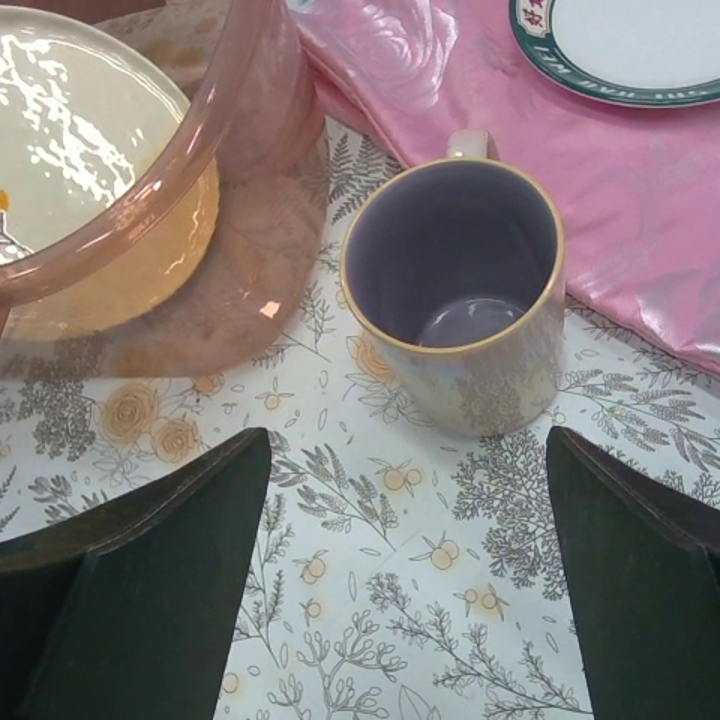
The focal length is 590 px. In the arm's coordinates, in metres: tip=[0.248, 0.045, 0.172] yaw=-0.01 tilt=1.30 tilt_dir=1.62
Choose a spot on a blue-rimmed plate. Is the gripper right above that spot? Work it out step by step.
Blue-rimmed plate: pixel (645, 53)
Going straight down, the gripper lands at: (477, 534)
Gap right in the picture ≈ 0.122 m
Gap up in the picture ≈ 0.286 m
Picture right, in the arm's axes = (cos(yaw), sin(yaw)) = (cos(-0.01), sin(-0.01)) = (1.000, -0.010)
Picture up, in the arm's axes = (-sin(yaw), cos(yaw)) = (0.010, 1.000)
Move = gap right · picture right + gap up · picture up = 0.122 · (1.000, -0.010) + 0.286 · (0.010, 1.000) = (0.125, 0.285) m
Target = tip + move = (0.248, 0.045) + (0.125, 0.285) = (0.373, 0.330) m
Length of the move = √(0.125² + 0.285²) = 0.311 m
Lined up (within 0.02 m)? 0.311 ≥ 0.02, so no
